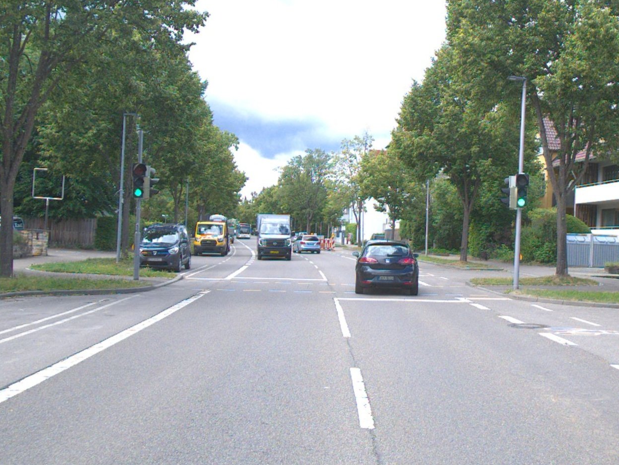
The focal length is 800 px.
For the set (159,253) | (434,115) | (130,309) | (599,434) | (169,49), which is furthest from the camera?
(434,115)

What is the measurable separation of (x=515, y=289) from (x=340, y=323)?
11239mm

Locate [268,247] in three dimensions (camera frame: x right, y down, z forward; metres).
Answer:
(-2.40, 0.83, 48.00)

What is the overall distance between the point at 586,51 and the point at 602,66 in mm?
819

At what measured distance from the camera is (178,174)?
179ft

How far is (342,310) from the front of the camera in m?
16.7

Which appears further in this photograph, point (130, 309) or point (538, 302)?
point (538, 302)

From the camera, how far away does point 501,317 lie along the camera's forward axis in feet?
52.4

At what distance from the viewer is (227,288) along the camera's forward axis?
23607 millimetres

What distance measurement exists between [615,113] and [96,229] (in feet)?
114

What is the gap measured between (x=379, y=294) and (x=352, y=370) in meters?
12.2

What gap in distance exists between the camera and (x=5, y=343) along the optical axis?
37.1ft

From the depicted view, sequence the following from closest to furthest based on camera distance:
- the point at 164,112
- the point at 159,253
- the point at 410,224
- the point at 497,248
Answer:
the point at 159,253 < the point at 164,112 < the point at 497,248 < the point at 410,224

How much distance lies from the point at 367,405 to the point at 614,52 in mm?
19090

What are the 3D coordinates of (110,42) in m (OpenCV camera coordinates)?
(-5.13, -4.70, 21.17)

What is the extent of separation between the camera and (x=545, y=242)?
41.4m

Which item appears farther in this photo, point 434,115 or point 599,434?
point 434,115

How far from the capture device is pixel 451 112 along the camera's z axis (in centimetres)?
4047

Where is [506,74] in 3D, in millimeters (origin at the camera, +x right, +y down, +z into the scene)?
(6599, -5026, 26497)

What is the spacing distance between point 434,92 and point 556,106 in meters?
17.6

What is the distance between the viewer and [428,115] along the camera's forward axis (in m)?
42.3

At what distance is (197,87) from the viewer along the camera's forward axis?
35913 mm

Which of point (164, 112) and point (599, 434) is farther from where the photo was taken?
point (164, 112)
